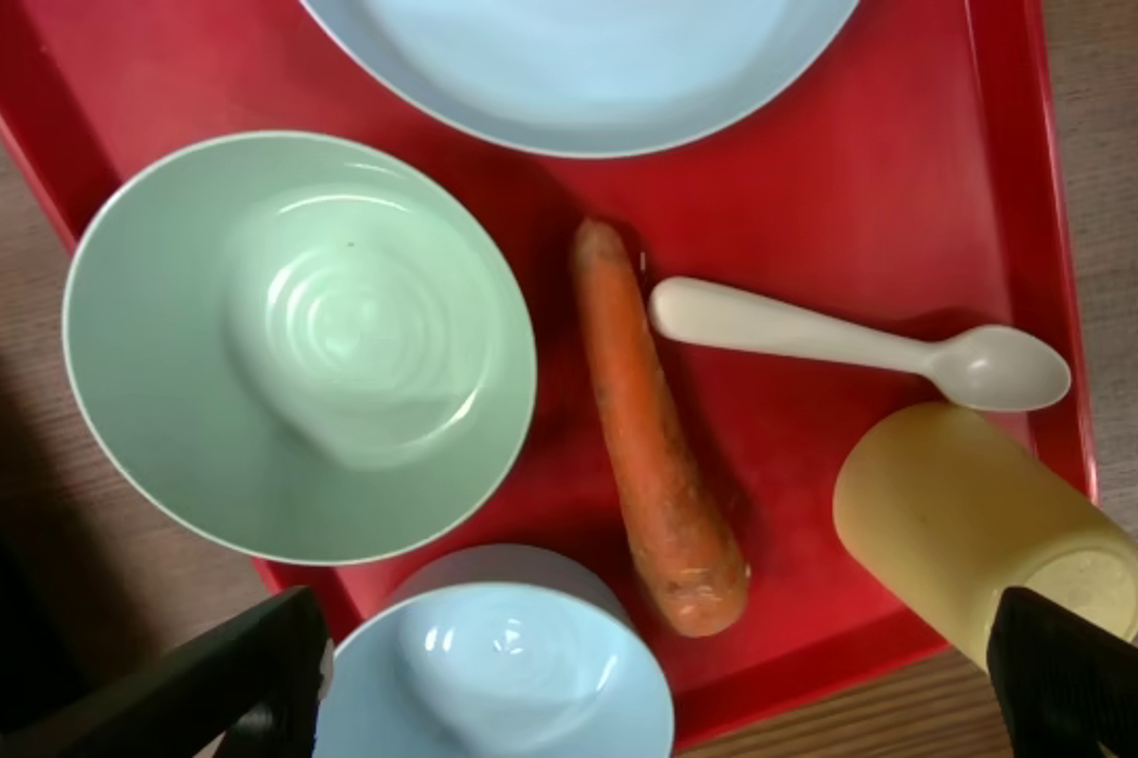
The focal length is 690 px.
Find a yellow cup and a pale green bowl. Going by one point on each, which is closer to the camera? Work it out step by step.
Yellow cup: at (966, 525), depth ≈ 20.2 cm
Pale green bowl: at (300, 358), depth ≈ 22.4 cm
Comparison: 20.2 < 22.4
Closer: yellow cup
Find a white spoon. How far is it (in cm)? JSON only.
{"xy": [997, 371], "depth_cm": 24.8}
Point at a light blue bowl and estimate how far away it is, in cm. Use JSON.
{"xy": [498, 670], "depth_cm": 26.9}
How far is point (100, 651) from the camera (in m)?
0.247
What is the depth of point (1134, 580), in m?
0.193
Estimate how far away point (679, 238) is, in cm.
23.2
